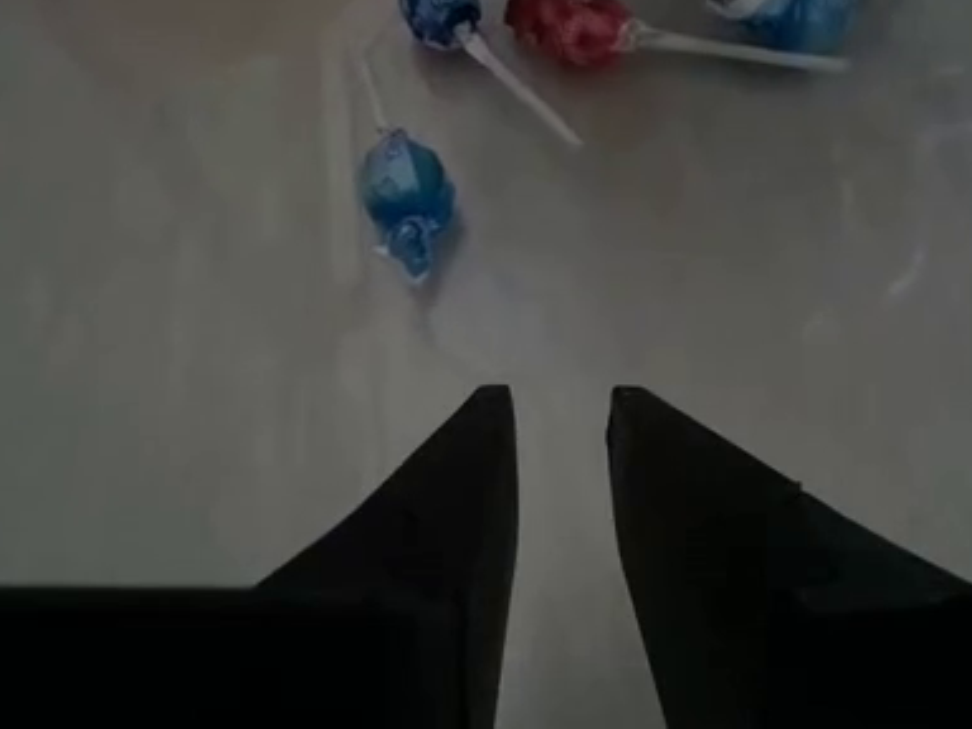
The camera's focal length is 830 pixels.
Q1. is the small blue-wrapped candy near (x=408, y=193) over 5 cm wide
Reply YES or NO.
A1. NO

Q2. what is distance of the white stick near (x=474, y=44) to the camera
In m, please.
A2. Relative to the camera, the white stick near (x=474, y=44) sits at a depth of 0.205 m.

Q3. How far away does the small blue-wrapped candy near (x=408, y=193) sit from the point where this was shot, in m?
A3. The estimated depth of the small blue-wrapped candy near (x=408, y=193) from the camera is 0.175 m.

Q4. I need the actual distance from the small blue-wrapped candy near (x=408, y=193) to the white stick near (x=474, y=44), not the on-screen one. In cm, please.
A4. distance from the small blue-wrapped candy near (x=408, y=193) to the white stick near (x=474, y=44) is roughly 5.2 cm

